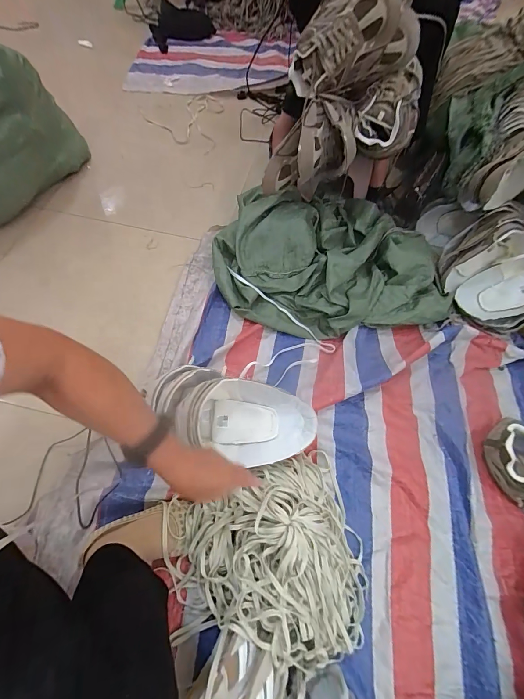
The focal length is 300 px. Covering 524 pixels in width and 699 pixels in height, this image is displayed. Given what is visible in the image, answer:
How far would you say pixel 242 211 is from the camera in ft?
2.850

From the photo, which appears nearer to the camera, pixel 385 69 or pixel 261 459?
pixel 261 459

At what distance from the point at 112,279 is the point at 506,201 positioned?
1117 millimetres

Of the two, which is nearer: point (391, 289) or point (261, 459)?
point (261, 459)

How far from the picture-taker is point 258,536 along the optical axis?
1.643 feet

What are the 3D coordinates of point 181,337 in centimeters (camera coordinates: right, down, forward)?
(-20.2, -2.9, 77.0)

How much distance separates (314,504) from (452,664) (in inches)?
13.94

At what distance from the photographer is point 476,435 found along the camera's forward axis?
2.383ft

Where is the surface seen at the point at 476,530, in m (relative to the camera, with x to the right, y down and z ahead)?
(0.437, 0.369, 0.621)

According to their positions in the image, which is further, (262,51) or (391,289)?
(262,51)

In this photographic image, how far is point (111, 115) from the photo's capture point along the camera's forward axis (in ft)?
4.070

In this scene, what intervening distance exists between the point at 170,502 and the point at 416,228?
1035 millimetres

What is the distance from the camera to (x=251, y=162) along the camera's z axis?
109.7 cm

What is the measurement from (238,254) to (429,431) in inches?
25.60

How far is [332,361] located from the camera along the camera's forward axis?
29.78 inches

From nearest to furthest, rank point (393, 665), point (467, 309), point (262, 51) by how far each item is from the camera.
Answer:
point (393, 665), point (467, 309), point (262, 51)

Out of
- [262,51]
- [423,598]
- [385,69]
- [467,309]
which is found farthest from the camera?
[262,51]

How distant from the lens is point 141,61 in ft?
4.581

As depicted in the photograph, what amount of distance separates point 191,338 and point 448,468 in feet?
2.175

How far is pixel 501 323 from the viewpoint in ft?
2.649

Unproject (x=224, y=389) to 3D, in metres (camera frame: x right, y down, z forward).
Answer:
(-0.074, 0.079, 0.604)

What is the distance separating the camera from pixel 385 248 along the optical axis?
2.835ft

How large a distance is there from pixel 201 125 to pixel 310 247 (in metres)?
0.898
